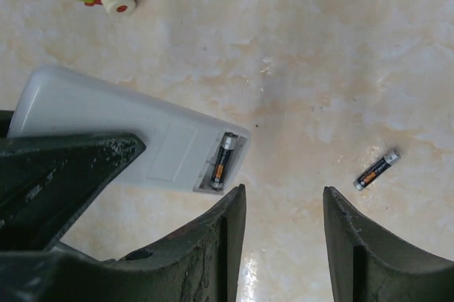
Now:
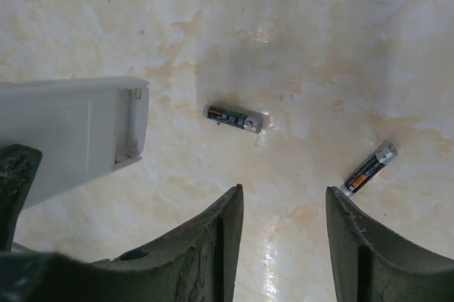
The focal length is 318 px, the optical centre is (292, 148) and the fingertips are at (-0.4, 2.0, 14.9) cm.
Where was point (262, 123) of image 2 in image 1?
[295, 128]
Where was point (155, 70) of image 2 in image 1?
[210, 79]
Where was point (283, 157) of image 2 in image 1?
[308, 157]
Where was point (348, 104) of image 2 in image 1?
[365, 117]
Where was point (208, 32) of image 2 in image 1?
[261, 54]
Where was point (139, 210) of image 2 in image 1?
[169, 199]
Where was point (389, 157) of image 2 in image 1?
[395, 159]
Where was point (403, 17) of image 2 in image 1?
[411, 57]
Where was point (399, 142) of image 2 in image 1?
[402, 149]
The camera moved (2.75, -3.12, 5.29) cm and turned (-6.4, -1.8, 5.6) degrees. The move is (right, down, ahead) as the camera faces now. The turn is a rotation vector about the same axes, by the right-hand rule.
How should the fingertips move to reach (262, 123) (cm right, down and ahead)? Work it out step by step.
Match in image 1: (295, 128)
Lens distortion: small
Corrected for the turn = (295, 128) rotated by (6.4, 1.8, -5.6) degrees = (301, 91)
Shift in x = 301 - 262 = 39 px
Pixels from centre = 301 - 292 = 9 px
Depth = (focal length * move right - pixels from centre * move ahead) / shift = (318 * 2.75 - 9 * 5.29) / 39 = (874.5 - 47.61) / 39 = 826.89 / 39 = 21.2 cm
Right of the camera = (x - centre x) * depth / focal length = (262 - 292) * 21.2 / 318 = -2.0 cm
Down from the camera = (y - centre y) * depth / focal length = (123 - 148) * 21.2 / 318 = -1.7 cm
Offset = (right, down, depth) - fingertips = (-2.0, -1.7, 21.2) - (-0.4, 2.0, 14.9) = (-1.6, -3.7, 6.3) cm
Between the fingers? no
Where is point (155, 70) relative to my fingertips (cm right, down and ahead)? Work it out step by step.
Match in image 1: (210, 79)
Lens distortion: small
Corrected for the turn = (210, 79) rotated by (6.4, 1.8, -5.6) degrees = (210, 50)
Shift in x = 210 - 155 = 55 px
Pixels from centre = 210 - 292 = -82 px
Depth = (focal length * move right - pixels from centre * move ahead) / shift = (318 * 2.75 - (-82) * 5.29) / 55 = (874.5 - (-433.78)) / 55 = 1308.28 / 55 = 23.8 cm
Right of the camera = (x - centre x) * depth / focal length = (155 - 292) * 23.8 / 318 = -10.3 cm
Down from the camera = (y - centre y) * depth / focal length = (70 - 148) * 23.8 / 318 = -5.8 cm
Offset = (right, down, depth) - fingertips = (-10.3, -5.8, 23.8) - (-0.4, 2.0, 14.9) = (-9.9, -7.8, 8.9) cm
Between the fingers? no
